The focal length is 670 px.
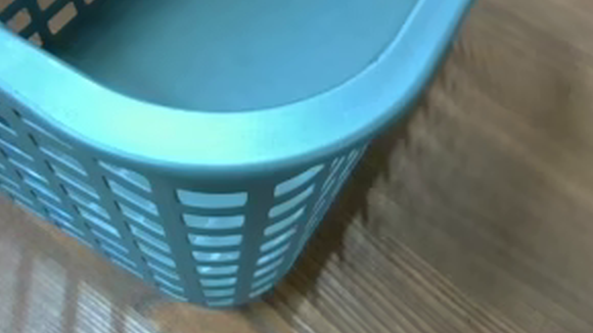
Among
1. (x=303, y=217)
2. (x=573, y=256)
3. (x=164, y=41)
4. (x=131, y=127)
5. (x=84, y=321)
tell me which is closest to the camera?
(x=131, y=127)

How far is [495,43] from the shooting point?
575 millimetres

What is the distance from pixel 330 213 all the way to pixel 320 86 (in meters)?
0.098

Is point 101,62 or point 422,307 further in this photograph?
point 101,62

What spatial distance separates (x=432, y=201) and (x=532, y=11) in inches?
9.40

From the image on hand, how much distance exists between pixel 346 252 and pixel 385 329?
5.9 cm

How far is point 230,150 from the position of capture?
0.163m

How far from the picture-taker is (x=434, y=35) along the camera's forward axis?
0.625 feet

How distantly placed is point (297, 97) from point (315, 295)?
0.147 meters

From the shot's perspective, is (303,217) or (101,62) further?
(101,62)

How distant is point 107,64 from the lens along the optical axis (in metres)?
0.486

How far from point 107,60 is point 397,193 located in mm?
233

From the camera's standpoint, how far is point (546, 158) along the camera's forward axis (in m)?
0.514

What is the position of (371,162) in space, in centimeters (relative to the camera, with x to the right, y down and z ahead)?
(5.7, -0.3, 50.0)

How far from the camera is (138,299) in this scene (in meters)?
0.433

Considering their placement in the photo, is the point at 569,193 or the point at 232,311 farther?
the point at 569,193

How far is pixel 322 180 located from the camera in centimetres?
27.0

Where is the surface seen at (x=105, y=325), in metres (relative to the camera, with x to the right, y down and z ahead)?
(-0.118, 0.099, 0.423)

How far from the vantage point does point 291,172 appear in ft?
0.553

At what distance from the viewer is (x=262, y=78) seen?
49.9cm

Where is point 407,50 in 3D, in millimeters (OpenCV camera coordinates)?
(32, -33, 187)

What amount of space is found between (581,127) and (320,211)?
28.1 centimetres

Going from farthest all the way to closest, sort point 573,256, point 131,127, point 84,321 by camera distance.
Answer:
1. point 573,256
2. point 84,321
3. point 131,127
